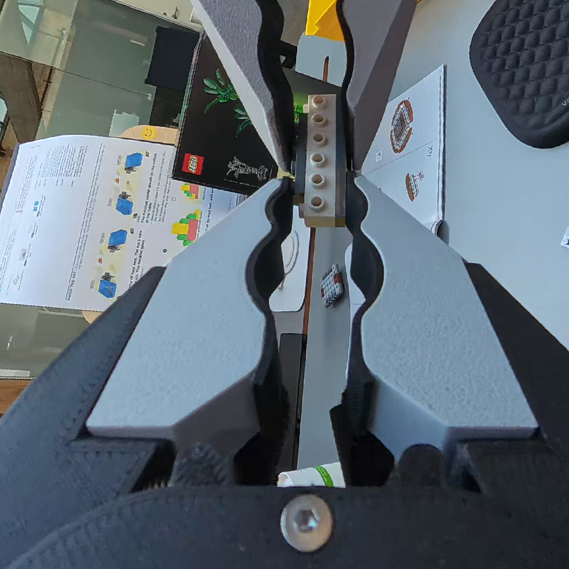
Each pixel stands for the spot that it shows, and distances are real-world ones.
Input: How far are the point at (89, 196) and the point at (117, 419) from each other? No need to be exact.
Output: 73 centimetres or so.
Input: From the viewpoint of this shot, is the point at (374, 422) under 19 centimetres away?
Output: yes
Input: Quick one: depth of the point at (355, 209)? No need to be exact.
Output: Close to 12 centimetres.
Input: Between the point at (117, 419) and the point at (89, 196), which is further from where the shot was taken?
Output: That's the point at (89, 196).
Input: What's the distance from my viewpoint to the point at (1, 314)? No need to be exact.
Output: 414 centimetres, roughly.
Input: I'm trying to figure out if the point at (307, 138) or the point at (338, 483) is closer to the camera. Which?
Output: The point at (307, 138) is closer to the camera.
